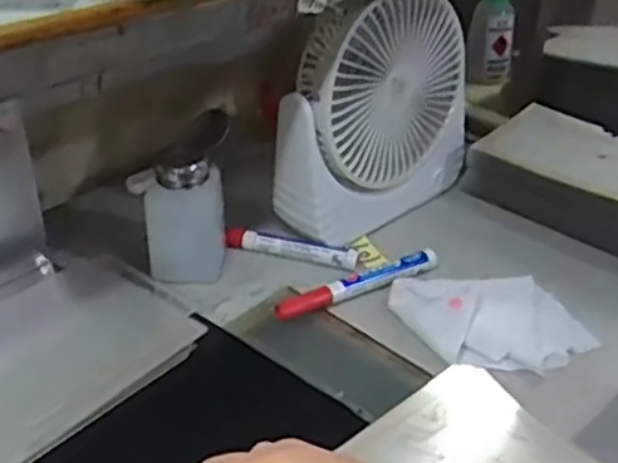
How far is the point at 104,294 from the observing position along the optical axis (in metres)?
0.580

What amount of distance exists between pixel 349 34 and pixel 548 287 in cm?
25.7

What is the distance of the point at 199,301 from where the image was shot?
580 millimetres

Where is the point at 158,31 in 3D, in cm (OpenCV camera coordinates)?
(-8.1, -10.8, 40.6)

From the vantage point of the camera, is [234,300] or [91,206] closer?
[234,300]

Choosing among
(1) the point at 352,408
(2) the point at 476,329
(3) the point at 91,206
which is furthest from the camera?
(3) the point at 91,206

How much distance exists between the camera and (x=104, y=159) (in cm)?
78.5

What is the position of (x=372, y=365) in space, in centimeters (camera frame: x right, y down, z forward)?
(4.5, 9.6, 53.8)

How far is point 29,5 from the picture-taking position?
369 mm

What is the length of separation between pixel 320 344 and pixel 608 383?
202mm

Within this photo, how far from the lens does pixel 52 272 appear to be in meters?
0.605

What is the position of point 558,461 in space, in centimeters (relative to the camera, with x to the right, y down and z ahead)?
(14.0, 12.9, 42.1)

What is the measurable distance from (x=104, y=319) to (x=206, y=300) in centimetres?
7.6

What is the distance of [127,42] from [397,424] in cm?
25.1

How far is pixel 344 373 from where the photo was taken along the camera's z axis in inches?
20.98

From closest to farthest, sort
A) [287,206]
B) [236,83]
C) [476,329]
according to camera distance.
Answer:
[476,329]
[287,206]
[236,83]

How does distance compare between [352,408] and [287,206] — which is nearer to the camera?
[352,408]

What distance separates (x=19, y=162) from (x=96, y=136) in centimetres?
19.8

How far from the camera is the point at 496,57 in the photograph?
3.314ft

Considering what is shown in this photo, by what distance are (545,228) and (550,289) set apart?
0.284ft

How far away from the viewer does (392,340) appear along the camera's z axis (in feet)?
1.814

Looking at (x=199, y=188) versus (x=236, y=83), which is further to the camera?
(x=236, y=83)

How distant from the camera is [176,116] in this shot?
0.801 meters
